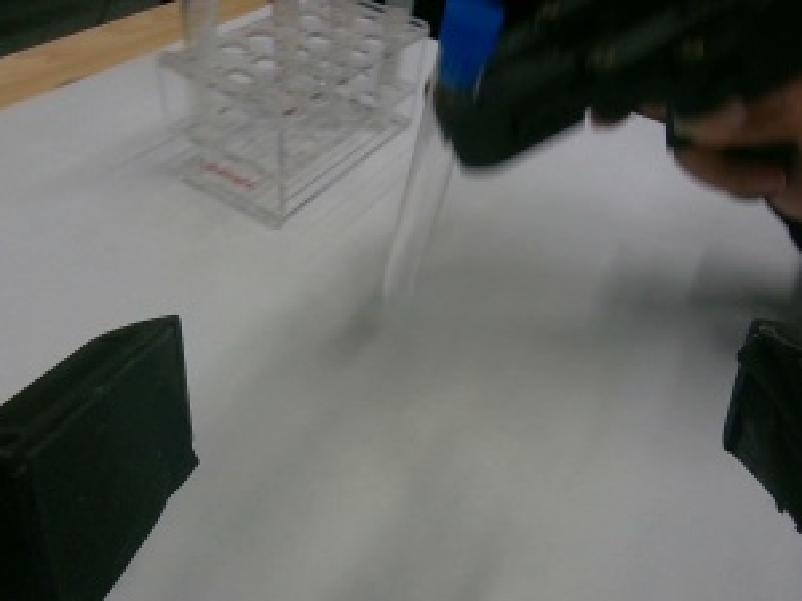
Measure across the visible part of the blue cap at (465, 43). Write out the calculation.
True size: about 1.6 cm
Endpoints: (439, 38), (494, 49)
Size in the image = sqrt((494 - 439)^2 + (49 - 38)^2) = 56 px
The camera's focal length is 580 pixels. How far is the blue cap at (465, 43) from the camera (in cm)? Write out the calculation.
Depth = focal length * true size / size in the image = 580 * 1.6 / 56 = 16.6 cm
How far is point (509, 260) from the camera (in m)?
0.341
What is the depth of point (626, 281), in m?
0.342
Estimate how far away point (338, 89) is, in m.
0.315
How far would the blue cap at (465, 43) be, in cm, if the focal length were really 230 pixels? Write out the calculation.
Depth = focal length * true size / size in the image = 230 * 1.6 / 56 = 6.6 cm
